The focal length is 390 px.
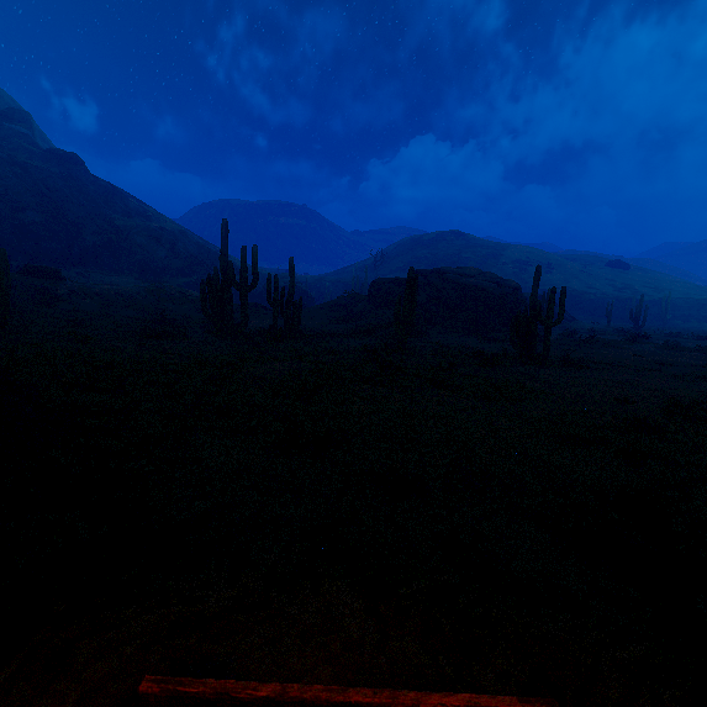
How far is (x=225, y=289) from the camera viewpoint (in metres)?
19.8

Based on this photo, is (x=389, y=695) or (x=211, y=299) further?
(x=211, y=299)

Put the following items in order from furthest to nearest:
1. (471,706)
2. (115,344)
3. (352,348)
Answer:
1. (352,348)
2. (115,344)
3. (471,706)

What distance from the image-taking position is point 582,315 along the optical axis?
63.7 metres

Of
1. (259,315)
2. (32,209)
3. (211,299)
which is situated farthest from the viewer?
(32,209)

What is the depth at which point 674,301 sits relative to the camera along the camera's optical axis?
65337mm

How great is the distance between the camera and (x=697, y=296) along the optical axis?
7165 centimetres

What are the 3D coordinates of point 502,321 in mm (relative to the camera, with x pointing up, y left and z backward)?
(2268, -10446, -27837)

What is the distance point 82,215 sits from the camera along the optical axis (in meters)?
44.1

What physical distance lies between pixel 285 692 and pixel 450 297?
28523 millimetres

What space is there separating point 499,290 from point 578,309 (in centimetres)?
4549

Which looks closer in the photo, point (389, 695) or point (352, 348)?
point (389, 695)

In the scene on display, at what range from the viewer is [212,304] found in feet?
61.7

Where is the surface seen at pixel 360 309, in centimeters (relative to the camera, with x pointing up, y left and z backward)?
(327, -52, -2890)

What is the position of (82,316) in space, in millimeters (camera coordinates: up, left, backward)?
(2131, 15529, -22405)

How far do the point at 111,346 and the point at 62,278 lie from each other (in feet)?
65.2

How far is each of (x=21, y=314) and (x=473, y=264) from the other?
73.9m

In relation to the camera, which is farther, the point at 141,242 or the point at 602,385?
the point at 141,242

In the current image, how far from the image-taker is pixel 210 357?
1208 cm

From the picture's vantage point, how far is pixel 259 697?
108cm

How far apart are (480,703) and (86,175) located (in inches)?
2633

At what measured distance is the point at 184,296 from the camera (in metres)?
31.9

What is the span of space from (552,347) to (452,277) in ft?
35.7
